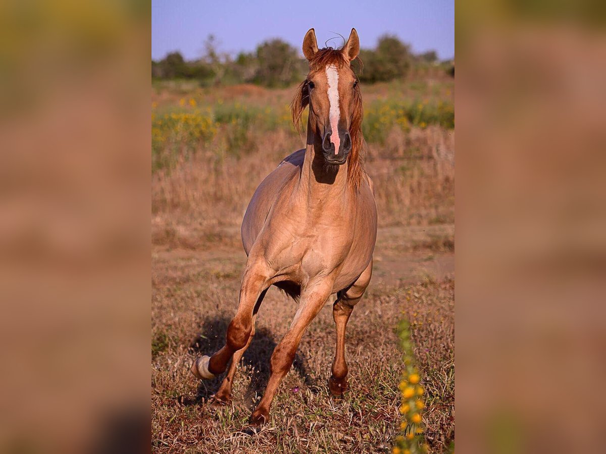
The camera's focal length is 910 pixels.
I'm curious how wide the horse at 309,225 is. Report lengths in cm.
~66.3 cm.

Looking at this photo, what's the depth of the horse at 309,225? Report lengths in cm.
~460.6 cm.

